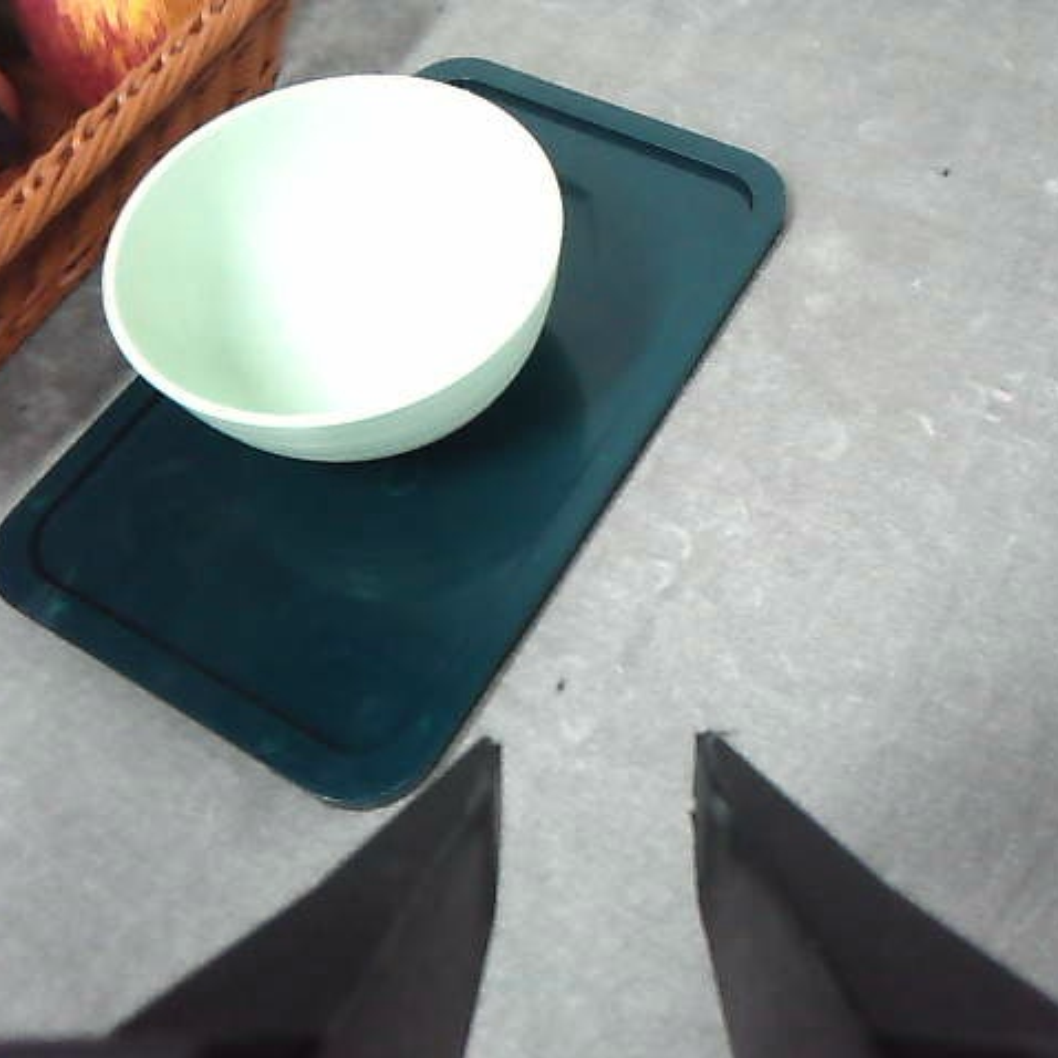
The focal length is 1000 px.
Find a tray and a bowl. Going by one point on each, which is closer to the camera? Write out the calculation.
Tray: pixel (326, 614), depth: about 30.0 cm
Bowl: pixel (333, 266), depth: about 34.3 cm
Comparison: 30.0 < 34.3
Answer: tray
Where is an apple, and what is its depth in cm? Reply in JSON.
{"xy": [85, 43], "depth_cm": 34.9}
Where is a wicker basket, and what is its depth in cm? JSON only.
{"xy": [16, 237], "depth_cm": 30.5}
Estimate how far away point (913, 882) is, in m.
0.261
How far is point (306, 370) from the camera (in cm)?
33.3
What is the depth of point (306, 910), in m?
0.083
